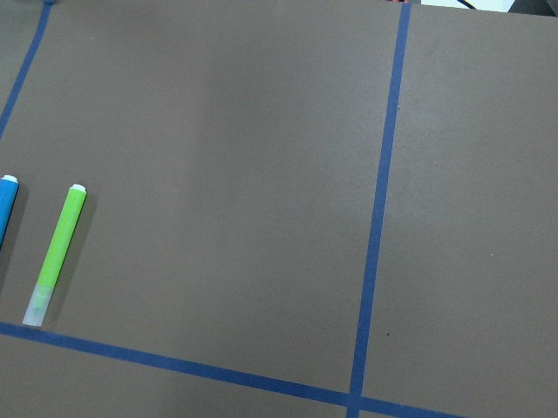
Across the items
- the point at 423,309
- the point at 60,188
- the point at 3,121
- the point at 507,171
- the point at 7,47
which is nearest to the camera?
the point at 423,309

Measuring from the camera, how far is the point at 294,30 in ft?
1.433

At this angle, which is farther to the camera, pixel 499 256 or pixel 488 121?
pixel 488 121

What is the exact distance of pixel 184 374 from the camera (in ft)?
1.120

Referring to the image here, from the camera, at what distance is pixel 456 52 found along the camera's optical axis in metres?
0.415

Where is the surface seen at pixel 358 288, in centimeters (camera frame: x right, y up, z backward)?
(7.0, -7.1, -35.2)

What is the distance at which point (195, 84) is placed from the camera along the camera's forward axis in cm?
42.4

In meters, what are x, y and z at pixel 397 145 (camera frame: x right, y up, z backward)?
(0.114, 0.060, -0.389)

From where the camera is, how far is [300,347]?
341mm

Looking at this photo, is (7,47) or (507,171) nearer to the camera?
(507,171)

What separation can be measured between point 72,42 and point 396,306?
443 mm

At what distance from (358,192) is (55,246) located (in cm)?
28.5

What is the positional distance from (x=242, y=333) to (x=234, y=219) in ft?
0.341

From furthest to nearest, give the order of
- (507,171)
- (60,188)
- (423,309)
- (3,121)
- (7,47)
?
(7,47) → (3,121) → (60,188) → (507,171) → (423,309)

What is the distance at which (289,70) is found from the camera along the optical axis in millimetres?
422

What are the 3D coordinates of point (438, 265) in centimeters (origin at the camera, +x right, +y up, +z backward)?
(14.0, -5.1, -35.3)

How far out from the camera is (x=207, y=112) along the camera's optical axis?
1.358ft

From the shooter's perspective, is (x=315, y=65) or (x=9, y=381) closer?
(x=9, y=381)

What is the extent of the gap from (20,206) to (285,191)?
263 mm

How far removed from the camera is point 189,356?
0.345 meters

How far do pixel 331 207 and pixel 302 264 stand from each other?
6.0 cm

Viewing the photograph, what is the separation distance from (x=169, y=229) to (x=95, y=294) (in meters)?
0.088

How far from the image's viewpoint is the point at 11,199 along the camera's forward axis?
0.392 m
